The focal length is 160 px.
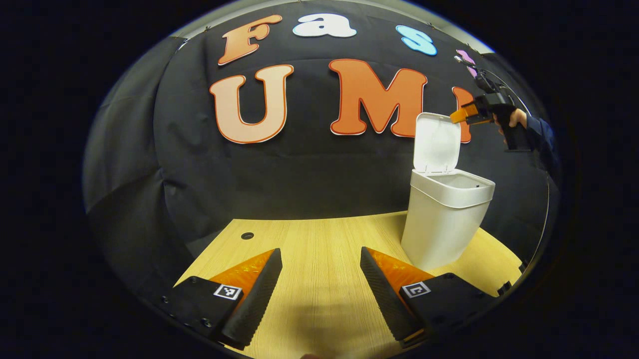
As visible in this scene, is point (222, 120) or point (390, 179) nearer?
point (222, 120)

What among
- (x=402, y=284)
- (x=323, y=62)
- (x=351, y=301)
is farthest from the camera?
(x=323, y=62)

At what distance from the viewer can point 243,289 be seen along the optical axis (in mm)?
71

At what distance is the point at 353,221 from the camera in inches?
25.84

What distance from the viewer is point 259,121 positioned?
1.476 feet

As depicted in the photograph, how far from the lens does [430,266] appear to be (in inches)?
12.24

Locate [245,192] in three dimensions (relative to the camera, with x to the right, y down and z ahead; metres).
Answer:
(-0.291, 0.043, 0.586)

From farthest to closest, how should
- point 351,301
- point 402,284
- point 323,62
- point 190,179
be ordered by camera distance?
point 190,179 → point 323,62 → point 351,301 → point 402,284

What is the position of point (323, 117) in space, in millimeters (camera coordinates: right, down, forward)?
(14, -232, 459)

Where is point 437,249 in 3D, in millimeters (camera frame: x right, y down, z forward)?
(302, 192, 290)

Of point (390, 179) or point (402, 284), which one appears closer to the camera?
point (402, 284)

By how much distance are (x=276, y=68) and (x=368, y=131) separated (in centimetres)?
38.6

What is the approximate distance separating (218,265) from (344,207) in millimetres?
541

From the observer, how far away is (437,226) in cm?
28.6

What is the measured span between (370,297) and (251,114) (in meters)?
0.682

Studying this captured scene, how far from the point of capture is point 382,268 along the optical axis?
9.8 cm

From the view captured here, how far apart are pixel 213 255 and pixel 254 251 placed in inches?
6.43

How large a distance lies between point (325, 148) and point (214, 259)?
1.923ft

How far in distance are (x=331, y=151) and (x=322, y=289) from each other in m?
0.475

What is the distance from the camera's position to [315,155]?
52.6 cm

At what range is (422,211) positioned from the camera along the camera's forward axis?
34.9cm

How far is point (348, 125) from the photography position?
473 millimetres
